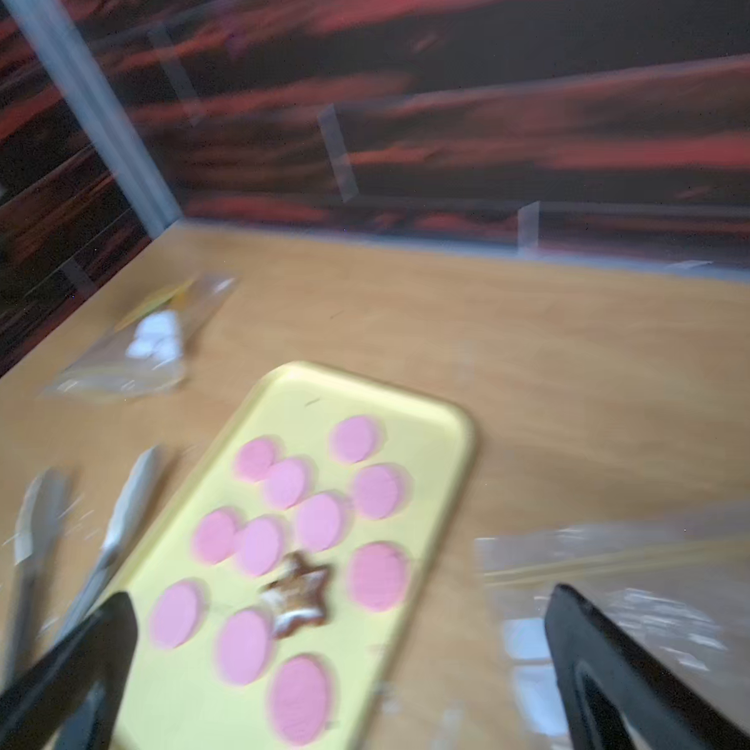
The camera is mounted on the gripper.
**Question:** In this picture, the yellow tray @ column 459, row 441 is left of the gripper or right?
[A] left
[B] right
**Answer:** B

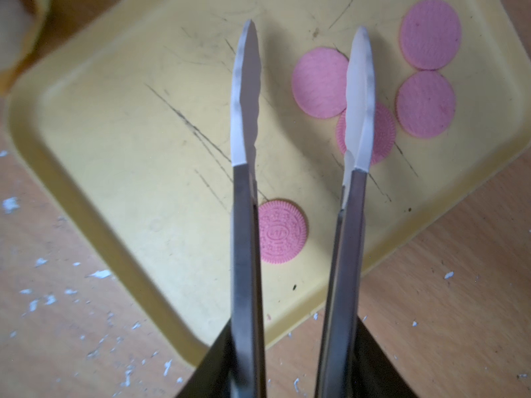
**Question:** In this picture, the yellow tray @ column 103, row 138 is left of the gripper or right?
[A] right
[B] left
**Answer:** B

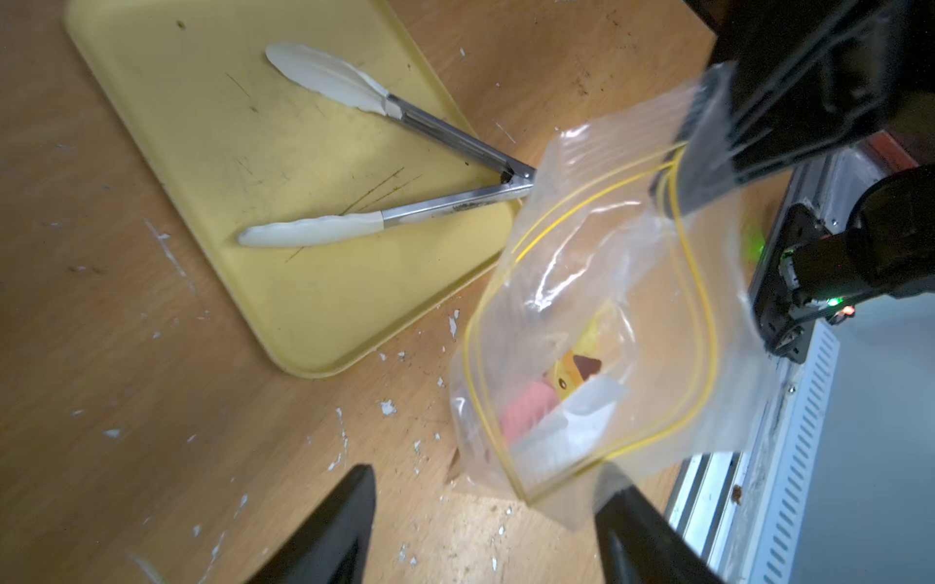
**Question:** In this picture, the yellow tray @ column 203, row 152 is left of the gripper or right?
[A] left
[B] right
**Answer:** A

